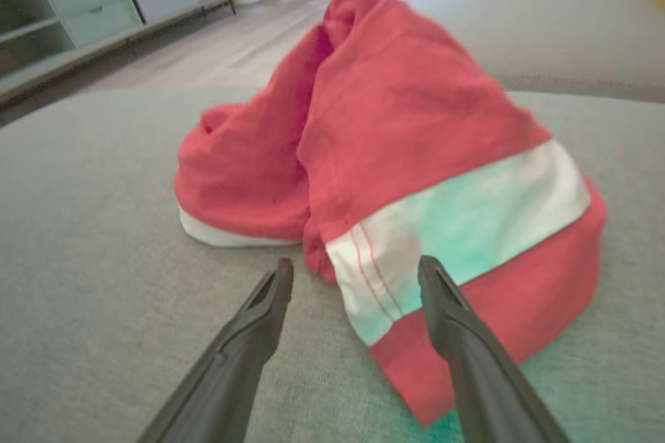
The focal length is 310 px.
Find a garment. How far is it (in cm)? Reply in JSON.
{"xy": [383, 162], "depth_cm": 11.4}
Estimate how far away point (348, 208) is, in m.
0.118
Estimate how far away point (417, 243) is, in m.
0.114
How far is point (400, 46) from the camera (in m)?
0.115
